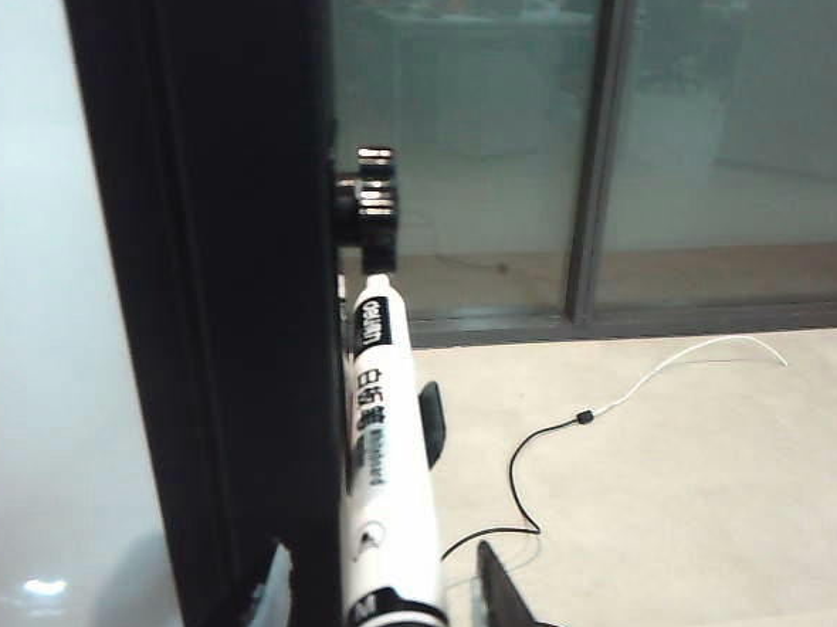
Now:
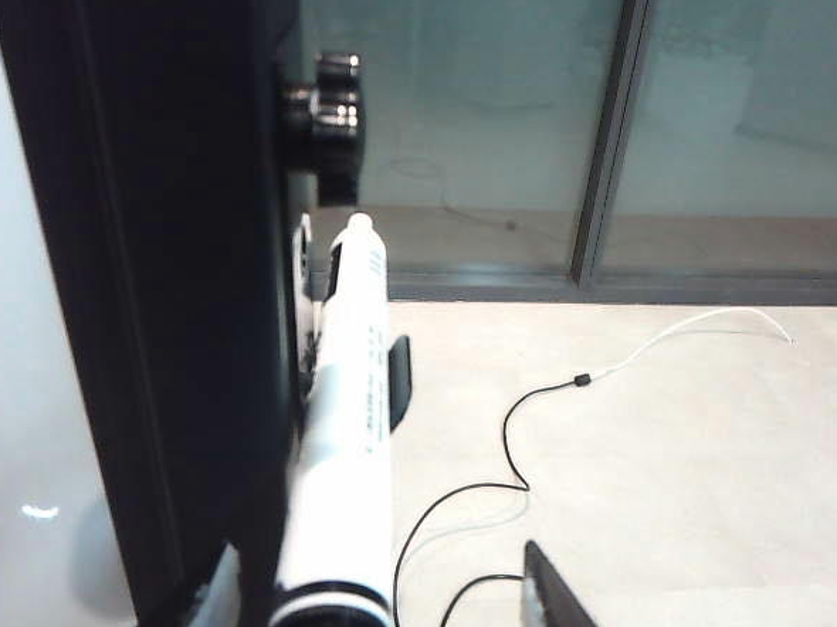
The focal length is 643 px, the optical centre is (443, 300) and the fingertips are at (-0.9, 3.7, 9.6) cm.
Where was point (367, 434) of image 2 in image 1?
[411, 473]
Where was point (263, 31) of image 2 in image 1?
[321, 135]
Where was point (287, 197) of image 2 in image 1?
[337, 268]
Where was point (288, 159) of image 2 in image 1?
[338, 237]
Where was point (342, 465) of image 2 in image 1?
[394, 501]
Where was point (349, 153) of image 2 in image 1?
[390, 230]
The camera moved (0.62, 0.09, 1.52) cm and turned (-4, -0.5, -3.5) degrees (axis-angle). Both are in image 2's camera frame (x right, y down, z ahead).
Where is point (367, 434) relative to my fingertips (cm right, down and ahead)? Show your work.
Same point in image 1: (411, 473)
Lens distortion: small
With the camera's turn undone = (411, 473) rotated by (4, 0.5, 3.5) degrees = (408, 424)
Shift in x = 408 - 367 = 41 px
Pixels from centre = 408 - 443 = -35 px
Depth = (focal length * move right - pixels from centre * move ahead) / shift = (643 * 0.62 - (-35) * 1.52) / 41 = (398.66 - (-53.2)) / 41 = 451.86 / 41 = 11.0 cm
Right of the camera = (x - centre x) * depth / focal length = (367 - 443) * 11.0 / 643 = -1.3 cm
Down from the camera = (y - centre y) * depth / focal length = (434 - 300) * 11.0 / 643 = 2.3 cm
Offset = (right, down, depth) - fingertips = (-1.3, 2.3, 11.0) - (-0.9, 3.7, 9.6) = (-0.4, -1.4, 1.4) cm
Is that point where the fingertips would close? no
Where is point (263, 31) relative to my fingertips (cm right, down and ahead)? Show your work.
Same point in image 1: (321, 135)
Lens distortion: small
With the camera's turn undone = (321, 135) rotated by (4, 0.5, 3.5) degrees = (336, 79)
Shift in x = 336 - 263 = 73 px
Pixels from centre = 336 - 443 = -107 px
Depth = (focal length * move right - pixels from centre * move ahead) / shift = (643 * 0.62 - (-107) * 1.52) / 73 = (398.66 - (-162.64)) / 73 = 561.3 / 73 = 7.7 cm
Right of the camera = (x - centre x) * depth / focal length = (263 - 443) * 7.7 / 643 = -2.2 cm
Down from the camera = (y - centre y) * depth / focal length = (31 - 300) * 7.7 / 643 = -3.2 cm
Offset = (right, down, depth) - fingertips = (-2.2, -3.2, 7.7) - (-0.9, 3.7, 9.6) = (-1.3, -6.9, -1.9) cm
Is that point where the fingertips would close? no
